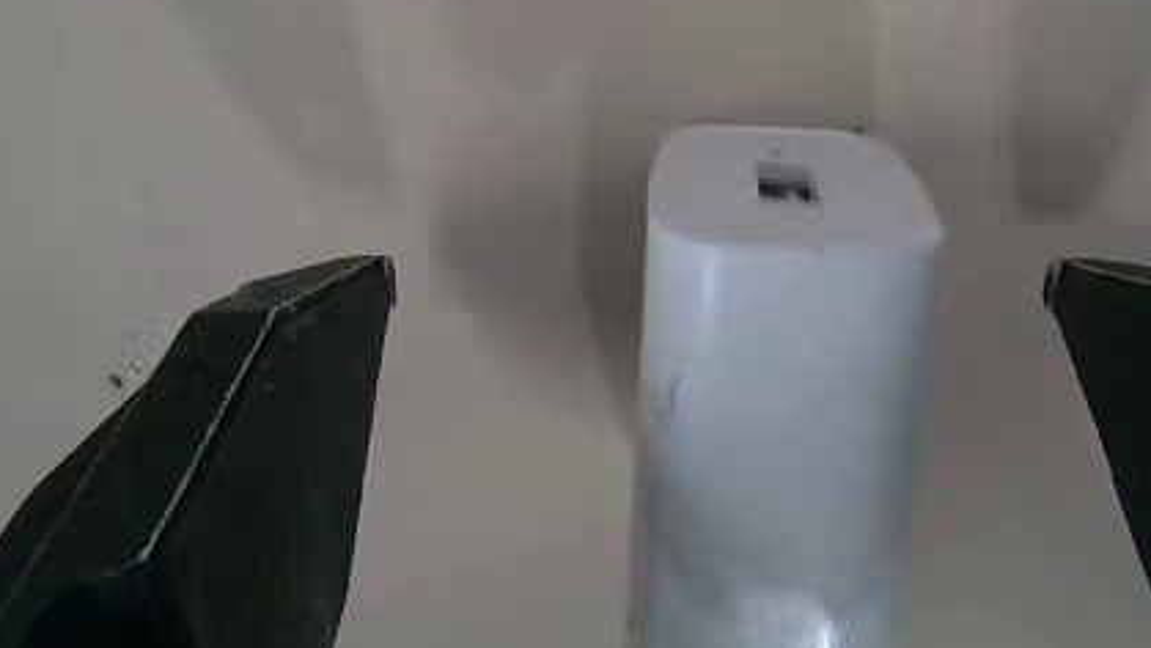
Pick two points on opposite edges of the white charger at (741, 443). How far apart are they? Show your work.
True span ≈ 2.3 cm
Opposite edges: (635, 438), (910, 451)
Span in the image = √((910 − 635)² + (451 − 438)²) = 275 px
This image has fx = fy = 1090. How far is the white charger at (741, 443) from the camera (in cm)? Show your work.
Distance = focal length × true span ÷ span in the image = 1090 × 2.3 ÷ 275 = 9.1 cm
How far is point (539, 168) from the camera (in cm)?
11.9
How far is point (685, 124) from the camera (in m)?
0.116
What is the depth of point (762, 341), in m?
0.087
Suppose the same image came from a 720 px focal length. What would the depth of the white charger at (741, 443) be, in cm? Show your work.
Distance = focal length × true span ÷ span in the image = 720 × 2.3 ÷ 275 = 6.0 cm
